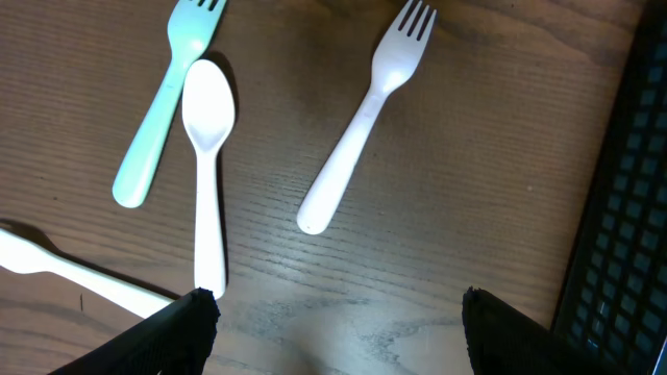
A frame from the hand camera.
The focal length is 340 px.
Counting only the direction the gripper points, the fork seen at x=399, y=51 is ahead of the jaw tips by 14 centimeters.
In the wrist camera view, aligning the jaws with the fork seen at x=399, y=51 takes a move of 4 centimeters right and 6 centimeters up.
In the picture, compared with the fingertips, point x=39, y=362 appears lower.
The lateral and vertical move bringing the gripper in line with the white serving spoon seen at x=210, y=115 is 8 centimeters left and 2 centimeters up.
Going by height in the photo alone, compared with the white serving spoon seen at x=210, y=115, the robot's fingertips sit lower.
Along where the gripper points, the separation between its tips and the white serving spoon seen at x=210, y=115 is 14 centimeters.
